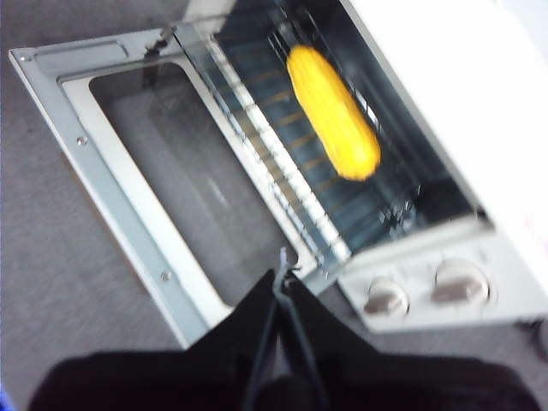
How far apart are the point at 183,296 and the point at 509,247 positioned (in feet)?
0.747

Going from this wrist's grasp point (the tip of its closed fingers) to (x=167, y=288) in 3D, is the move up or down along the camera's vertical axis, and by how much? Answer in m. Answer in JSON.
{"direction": "down", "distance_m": 0.037}

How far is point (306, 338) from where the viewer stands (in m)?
0.085

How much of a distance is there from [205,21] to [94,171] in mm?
182

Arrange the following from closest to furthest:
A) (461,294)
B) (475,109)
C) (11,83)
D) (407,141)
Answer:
(475,109) → (461,294) → (11,83) → (407,141)

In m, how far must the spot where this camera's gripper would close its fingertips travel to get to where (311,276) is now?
0.235

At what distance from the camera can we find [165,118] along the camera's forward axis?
38.4 centimetres

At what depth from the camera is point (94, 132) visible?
0.305m

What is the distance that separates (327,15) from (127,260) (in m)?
0.369

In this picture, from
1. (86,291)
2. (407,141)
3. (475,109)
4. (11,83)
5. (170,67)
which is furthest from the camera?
(407,141)

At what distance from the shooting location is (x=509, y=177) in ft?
0.797

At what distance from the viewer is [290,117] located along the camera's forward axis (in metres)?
0.399

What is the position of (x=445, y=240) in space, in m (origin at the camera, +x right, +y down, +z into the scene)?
(0.116, 0.025, 0.274)

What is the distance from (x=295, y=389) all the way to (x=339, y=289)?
1.082 feet

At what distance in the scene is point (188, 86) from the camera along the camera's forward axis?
41.0 centimetres

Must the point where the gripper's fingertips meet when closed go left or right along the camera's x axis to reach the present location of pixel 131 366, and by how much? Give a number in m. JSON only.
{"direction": "left", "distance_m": 0.021}

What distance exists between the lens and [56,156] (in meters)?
0.323

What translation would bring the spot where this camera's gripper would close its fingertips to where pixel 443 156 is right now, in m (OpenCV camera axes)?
(0.106, -0.057, 0.119)

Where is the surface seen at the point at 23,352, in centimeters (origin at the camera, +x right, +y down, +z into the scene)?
(-17.9, 10.3, 26.8)

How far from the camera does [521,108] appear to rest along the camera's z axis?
249mm

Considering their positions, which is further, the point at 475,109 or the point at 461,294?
the point at 461,294

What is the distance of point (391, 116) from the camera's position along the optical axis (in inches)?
18.75

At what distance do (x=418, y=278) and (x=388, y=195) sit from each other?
13.9 centimetres

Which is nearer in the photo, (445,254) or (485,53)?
(485,53)

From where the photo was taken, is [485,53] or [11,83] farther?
[11,83]

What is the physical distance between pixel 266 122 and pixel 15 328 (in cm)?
26.1

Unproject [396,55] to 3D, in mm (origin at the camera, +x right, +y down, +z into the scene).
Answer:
(73, -95, 246)
